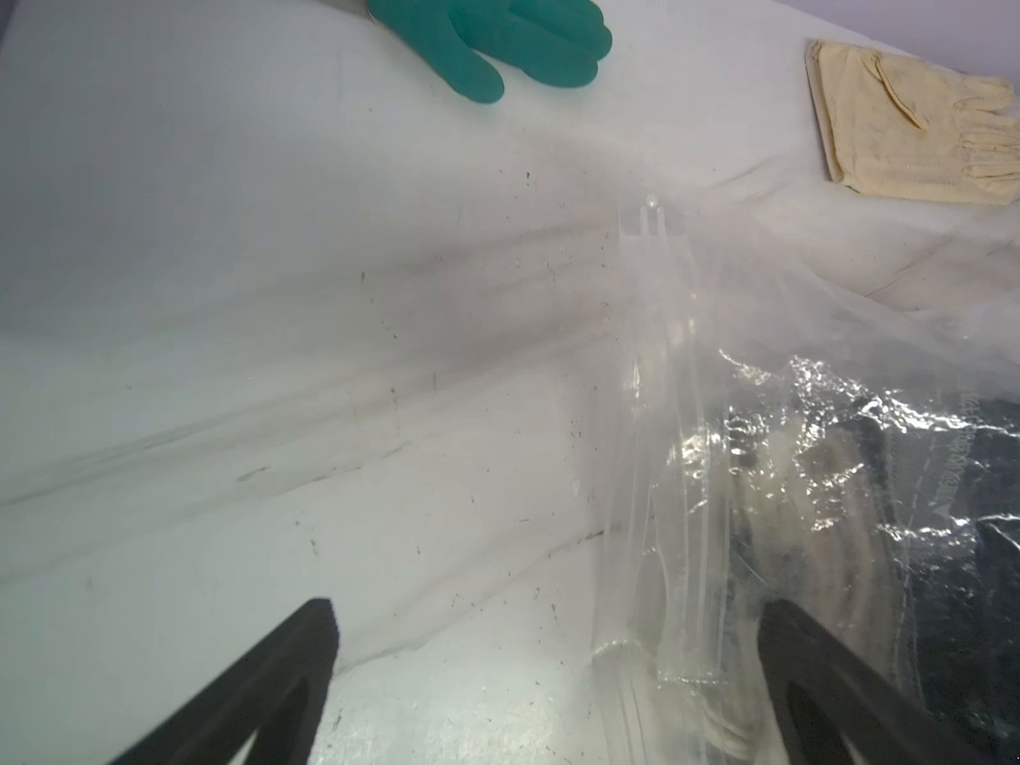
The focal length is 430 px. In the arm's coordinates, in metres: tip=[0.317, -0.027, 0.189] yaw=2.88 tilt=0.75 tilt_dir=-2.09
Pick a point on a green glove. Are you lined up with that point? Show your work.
Green glove: at (548, 36)
Spot straight below the gripper: (492, 545)
Gap right in the picture ≈ 0.026 m
Gap up in the picture ≈ 0.321 m
Picture right, in the arm's axes = (cos(yaw), sin(yaw)) = (cos(2.88), sin(2.88)) = (-0.966, 0.259)
Picture up, in the arm's axes = (-sin(yaw), cos(yaw)) = (-0.259, -0.966)
Move = gap right × picture right + gap up × picture up = 0.026 × (-0.966, 0.259) + 0.321 × (-0.259, -0.966) = (-0.108, -0.303) m
New position = tip + move = (0.317, -0.027) + (-0.108, -0.303) = (0.209, -0.330) m
Distance to move = √((-0.108)² + (-0.303)²) = 0.322 m
Lined up (within 0.02 m)? 0.322 ≥ 0.02, so no
